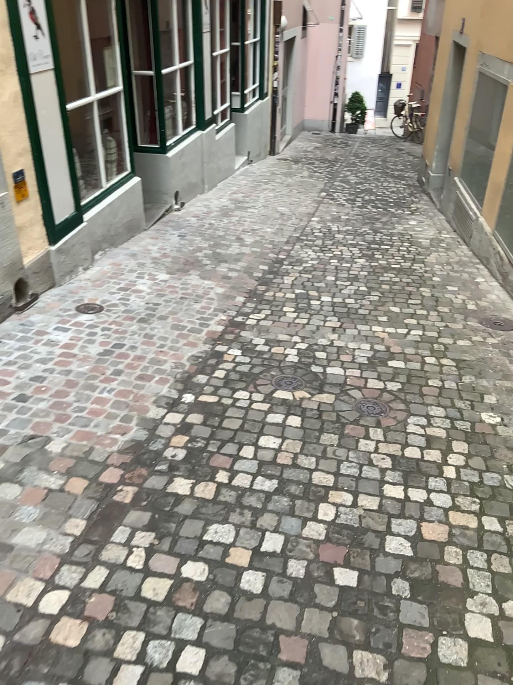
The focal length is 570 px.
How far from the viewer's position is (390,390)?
3135 millimetres

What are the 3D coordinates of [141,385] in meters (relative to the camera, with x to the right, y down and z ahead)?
(-0.62, 0.27, 3.08)

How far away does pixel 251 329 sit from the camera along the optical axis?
3.84 meters

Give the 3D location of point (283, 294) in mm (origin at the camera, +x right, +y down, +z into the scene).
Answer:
(218, -319, 4461)

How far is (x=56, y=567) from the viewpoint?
76.5 inches

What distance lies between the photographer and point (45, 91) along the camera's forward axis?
3715mm

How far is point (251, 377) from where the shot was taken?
3234mm

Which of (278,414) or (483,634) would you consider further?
(278,414)

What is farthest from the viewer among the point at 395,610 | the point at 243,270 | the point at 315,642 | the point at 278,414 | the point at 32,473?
the point at 243,270

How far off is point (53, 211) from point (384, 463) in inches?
111

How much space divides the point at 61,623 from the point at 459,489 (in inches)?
63.6

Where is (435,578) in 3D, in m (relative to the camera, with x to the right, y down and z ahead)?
(0.63, 0.84, 1.97)

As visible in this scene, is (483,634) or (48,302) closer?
(483,634)

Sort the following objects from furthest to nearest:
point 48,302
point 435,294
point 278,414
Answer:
point 435,294
point 48,302
point 278,414

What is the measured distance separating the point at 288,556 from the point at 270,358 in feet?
5.10

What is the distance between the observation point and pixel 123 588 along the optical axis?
1884 millimetres

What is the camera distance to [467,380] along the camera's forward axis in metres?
3.26

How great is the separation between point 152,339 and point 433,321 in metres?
1.97

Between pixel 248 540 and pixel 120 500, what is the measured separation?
55cm

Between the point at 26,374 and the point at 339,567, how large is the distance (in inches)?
76.8

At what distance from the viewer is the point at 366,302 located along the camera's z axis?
4.36 m

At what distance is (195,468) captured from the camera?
248 cm

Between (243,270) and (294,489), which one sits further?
(243,270)
